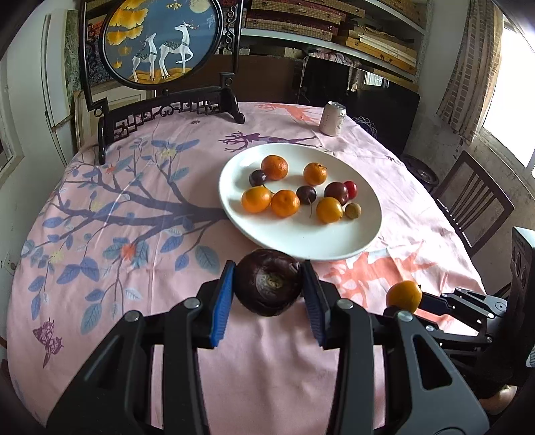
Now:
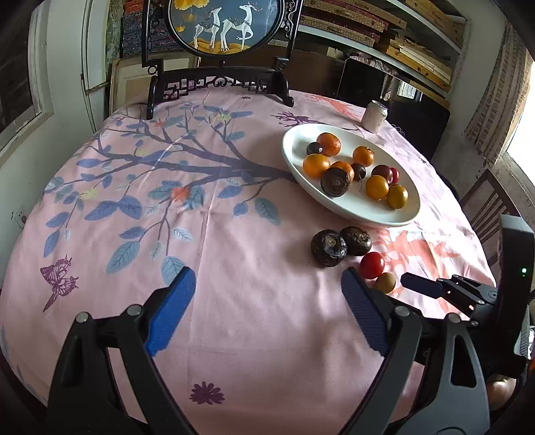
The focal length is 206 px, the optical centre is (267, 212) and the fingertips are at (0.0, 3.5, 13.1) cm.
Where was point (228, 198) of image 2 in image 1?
[170, 251]
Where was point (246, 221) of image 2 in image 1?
[187, 274]
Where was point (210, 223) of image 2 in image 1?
[155, 280]
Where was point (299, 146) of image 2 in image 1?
[241, 176]
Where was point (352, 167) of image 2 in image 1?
[298, 193]
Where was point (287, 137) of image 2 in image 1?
[226, 170]
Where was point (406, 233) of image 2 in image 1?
[367, 254]
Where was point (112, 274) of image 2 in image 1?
[85, 334]
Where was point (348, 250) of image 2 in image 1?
[294, 291]
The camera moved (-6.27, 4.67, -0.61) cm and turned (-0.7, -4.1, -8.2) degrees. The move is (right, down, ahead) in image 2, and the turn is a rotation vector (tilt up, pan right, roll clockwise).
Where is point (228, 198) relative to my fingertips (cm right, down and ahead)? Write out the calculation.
Match in image 1: (170, 251)
Lens distortion: too large to triangulate
Estimated depth ≈ 25.1 cm
Right of the camera = (x - centre x) * depth / focal length = (228 - 267) * 25.1 / 206 = -4.8 cm
Down from the camera = (y - centre y) * depth / focal length = (198 - 212) * 25.1 / 206 = -1.7 cm
From the fingertips = (right, down, depth) - fingertips = (-4.8, -1.7, 25.1) - (0.0, 3.5, 13.1) = (-4.8, -5.2, 12.0) cm
Between the fingers? no
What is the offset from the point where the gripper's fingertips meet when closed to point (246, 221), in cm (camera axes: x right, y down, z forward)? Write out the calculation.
Match in image 1: (187, 274)
Lens distortion: too large to triangulate
Estimated depth ≈ 23.2 cm
Right of the camera = (x - centre x) * depth / focal length = (246 - 267) * 23.2 / 206 = -2.4 cm
Down from the camera = (y - centre y) * depth / focal length = (221 - 212) * 23.2 / 206 = 1.0 cm
From the fingertips = (right, down, depth) - fingertips = (-2.4, 1.0, 23.2) - (0.0, 3.5, 13.1) = (-2.4, -2.5, 10.1) cm
Between the fingers? no
